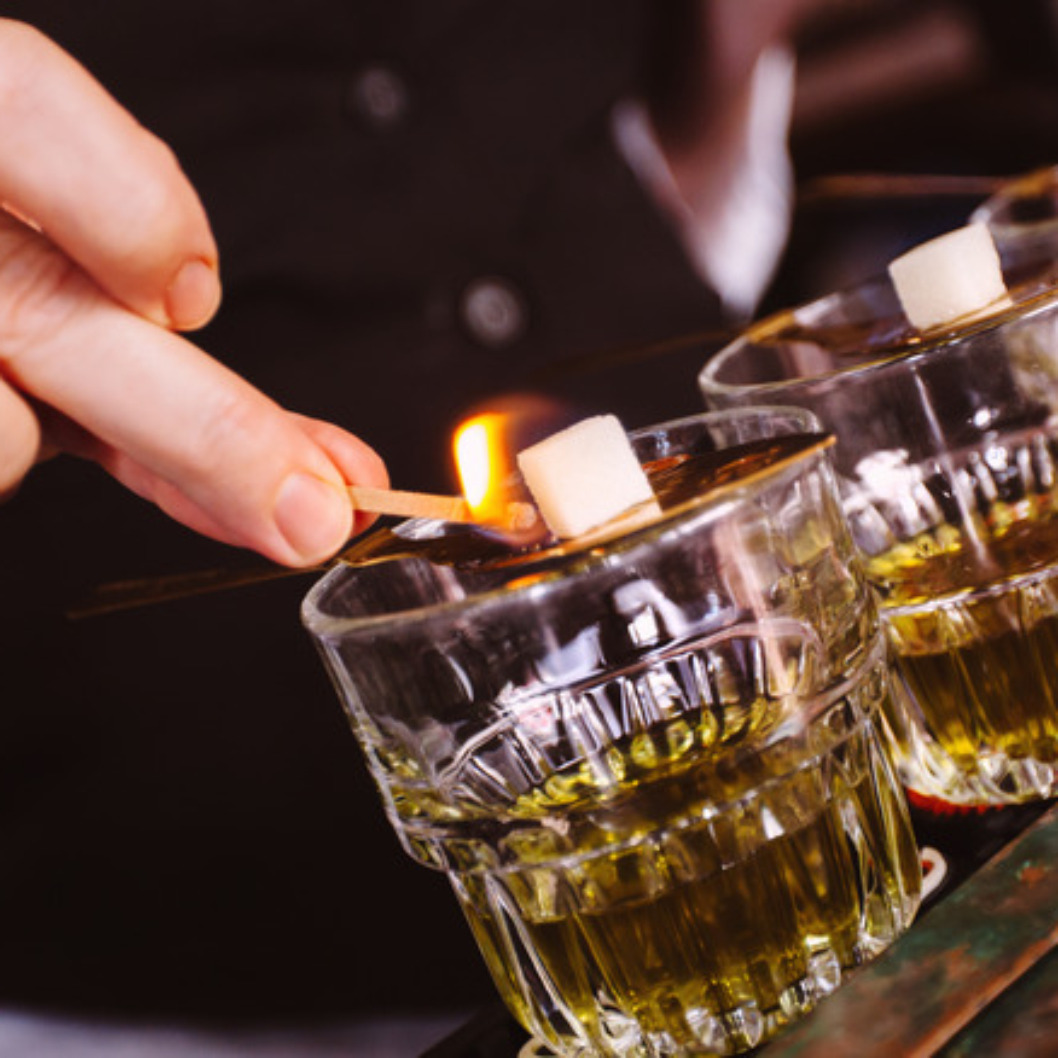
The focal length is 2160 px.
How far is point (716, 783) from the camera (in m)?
0.324
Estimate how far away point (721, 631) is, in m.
0.323
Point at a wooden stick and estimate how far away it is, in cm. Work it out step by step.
Pixel: (438, 508)
Opposite edges: (351, 496), (537, 518)
Size in pixels = √((537 - 351)² + (518 - 496)²) = 187 px
Real size ≈ 2.9 cm
Distance = focal length · real size / size in pixels = 2160 · 2.9 / 187 = 33.5 cm
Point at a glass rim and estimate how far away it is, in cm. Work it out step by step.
Pixel: (580, 556)
Opposite edges: (315, 634), (827, 436)
Size in pixels = √((827 - 315)² + (634 - 436)²) = 549 px
Real size ≈ 7.9 cm
Distance = focal length · real size / size in pixels = 2160 · 7.9 / 549 = 31.1 cm
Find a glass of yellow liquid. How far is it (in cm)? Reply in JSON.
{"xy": [1020, 503], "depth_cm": 37.3}
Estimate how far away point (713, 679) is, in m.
0.327
